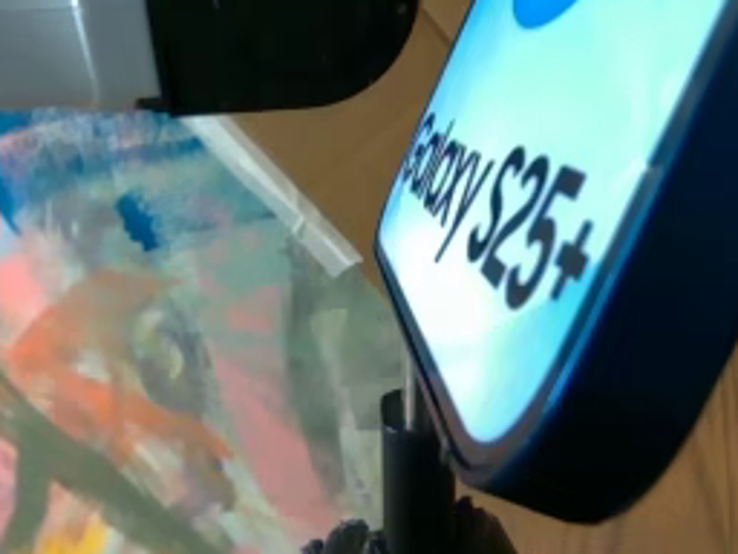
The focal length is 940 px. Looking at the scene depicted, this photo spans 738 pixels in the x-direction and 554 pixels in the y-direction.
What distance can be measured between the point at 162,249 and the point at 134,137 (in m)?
0.120

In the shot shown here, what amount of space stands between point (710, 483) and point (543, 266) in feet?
1.459

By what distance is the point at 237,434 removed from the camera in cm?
105.0

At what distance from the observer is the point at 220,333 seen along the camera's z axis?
993 mm

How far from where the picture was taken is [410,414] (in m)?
0.090

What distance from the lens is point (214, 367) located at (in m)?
1.016

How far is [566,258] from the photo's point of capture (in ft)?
0.160

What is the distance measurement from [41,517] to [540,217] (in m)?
1.245

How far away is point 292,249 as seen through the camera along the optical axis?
926 millimetres

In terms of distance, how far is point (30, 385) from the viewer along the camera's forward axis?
1.091m

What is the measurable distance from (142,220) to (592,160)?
0.934m

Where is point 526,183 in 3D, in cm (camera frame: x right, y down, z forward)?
(1.0, -0.6, 6.1)

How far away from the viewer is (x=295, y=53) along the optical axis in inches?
8.29

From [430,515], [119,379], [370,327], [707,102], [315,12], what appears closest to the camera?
[707,102]

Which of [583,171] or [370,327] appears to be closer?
[583,171]

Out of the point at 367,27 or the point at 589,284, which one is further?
the point at 367,27

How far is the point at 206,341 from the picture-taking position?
1.003 metres

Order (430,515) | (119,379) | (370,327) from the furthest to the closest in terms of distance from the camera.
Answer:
(119,379), (370,327), (430,515)

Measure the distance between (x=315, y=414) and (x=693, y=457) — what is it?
0.578 metres

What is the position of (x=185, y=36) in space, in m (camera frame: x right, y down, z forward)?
(-0.042, -0.055, 0.213)

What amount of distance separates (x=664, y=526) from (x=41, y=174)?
0.724 metres

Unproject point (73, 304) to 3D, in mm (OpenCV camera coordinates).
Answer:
(-318, 29, 1022)

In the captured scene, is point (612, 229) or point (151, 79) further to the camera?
point (151, 79)
